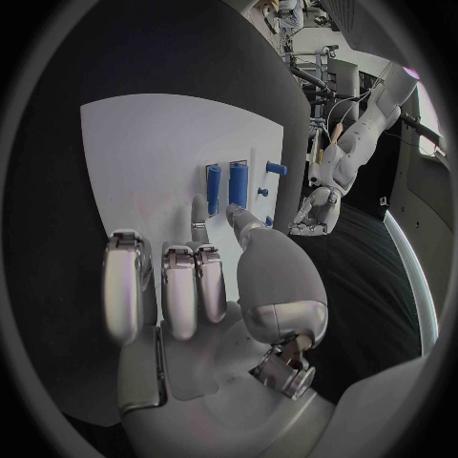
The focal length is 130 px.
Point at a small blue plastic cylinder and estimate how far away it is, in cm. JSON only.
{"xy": [239, 172], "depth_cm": 16.1}
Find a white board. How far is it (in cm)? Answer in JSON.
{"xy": [148, 156], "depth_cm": 10.0}
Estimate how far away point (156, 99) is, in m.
0.087
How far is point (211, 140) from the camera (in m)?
0.146
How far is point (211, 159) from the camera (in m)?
0.155
